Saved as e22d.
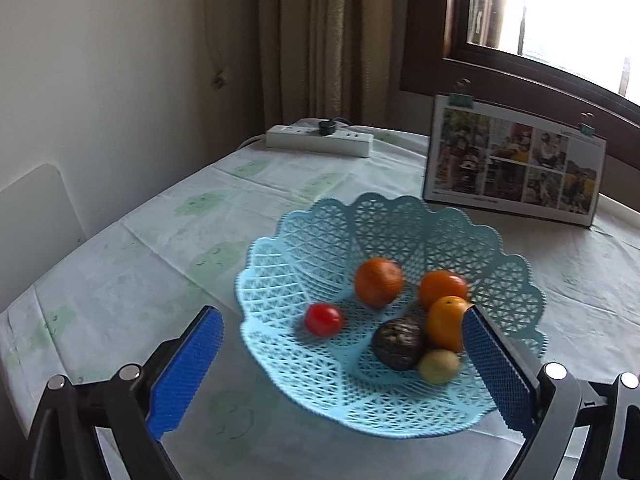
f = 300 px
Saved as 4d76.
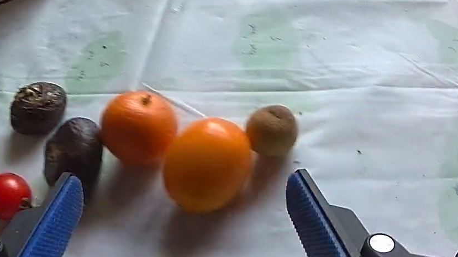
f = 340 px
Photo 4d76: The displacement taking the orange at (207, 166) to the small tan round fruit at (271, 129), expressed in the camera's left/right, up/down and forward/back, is 1.2in to the right, 0.5in up and 0.6in forward.
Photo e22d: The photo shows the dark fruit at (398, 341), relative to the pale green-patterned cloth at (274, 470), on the right.
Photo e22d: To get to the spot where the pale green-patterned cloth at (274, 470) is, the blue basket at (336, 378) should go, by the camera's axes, 1.5in to the left, 1.8in down and 1.9in back.
